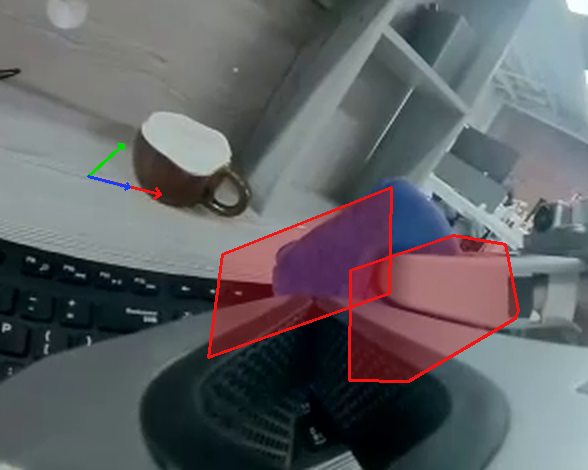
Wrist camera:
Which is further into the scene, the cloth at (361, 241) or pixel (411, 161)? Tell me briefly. pixel (411, 161)
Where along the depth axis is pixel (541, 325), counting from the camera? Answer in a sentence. It's about 124 mm away.
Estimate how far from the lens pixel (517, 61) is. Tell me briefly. Close to 3181 mm.
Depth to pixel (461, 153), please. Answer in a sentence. It's roughly 2500 mm from the lens.
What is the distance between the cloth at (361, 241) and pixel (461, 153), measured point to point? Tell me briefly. Straight line: 2882 mm.
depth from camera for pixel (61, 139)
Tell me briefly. Close to 261 mm.
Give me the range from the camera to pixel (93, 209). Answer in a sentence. That's 229 mm.
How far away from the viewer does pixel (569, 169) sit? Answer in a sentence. That's 3463 mm.
